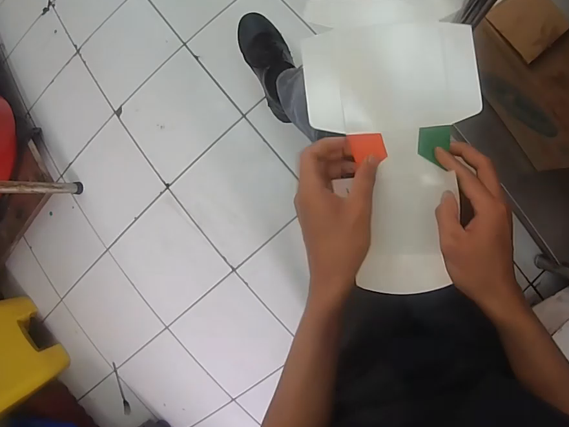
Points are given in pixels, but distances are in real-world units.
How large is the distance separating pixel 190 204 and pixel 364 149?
787mm

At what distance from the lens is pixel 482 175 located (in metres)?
0.34

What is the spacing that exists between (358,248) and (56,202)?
1196mm

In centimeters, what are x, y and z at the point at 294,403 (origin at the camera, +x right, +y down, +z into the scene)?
(0.5, 19.0, 36.5)

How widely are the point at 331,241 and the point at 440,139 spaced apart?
0.482 ft

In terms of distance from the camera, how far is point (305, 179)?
0.36 m

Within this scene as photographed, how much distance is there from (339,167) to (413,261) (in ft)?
0.40

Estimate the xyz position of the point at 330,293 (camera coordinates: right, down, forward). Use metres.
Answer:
(0.040, 0.072, 0.349)

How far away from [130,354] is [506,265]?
3.937 feet

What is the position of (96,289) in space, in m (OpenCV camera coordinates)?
(-0.619, 0.263, 1.185)

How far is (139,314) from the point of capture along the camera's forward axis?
1166 mm

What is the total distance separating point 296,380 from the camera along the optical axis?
1.197 ft

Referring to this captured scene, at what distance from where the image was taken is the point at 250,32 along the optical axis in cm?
84.6

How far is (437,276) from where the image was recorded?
0.37 meters

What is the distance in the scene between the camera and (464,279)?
322mm

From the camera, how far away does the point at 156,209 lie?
112.1cm

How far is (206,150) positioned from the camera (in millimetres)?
1073

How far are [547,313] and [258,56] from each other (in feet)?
3.12
